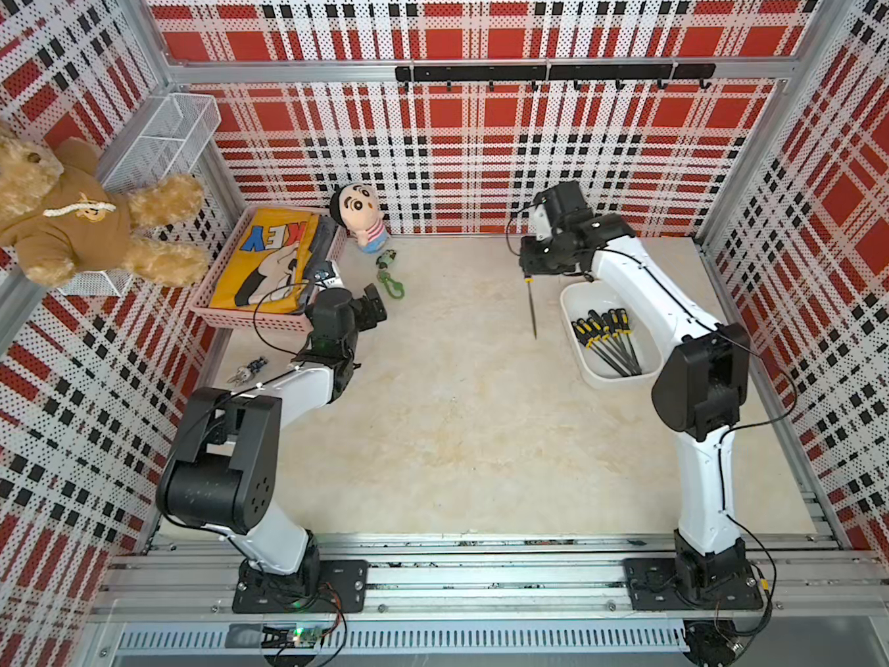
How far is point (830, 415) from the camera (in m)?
0.87
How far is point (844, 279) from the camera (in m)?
0.84
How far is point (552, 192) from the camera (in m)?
0.76
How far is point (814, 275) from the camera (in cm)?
91.0
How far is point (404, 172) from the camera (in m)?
1.14
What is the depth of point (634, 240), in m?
0.66
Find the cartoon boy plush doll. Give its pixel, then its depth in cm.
(359, 208), 110.2 cm
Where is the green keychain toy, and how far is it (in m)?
(396, 289), 1.140 m
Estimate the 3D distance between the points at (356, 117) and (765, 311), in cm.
98.1
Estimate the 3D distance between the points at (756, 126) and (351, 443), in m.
1.06
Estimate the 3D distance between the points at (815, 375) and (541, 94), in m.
0.76
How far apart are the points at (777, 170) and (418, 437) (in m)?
0.92
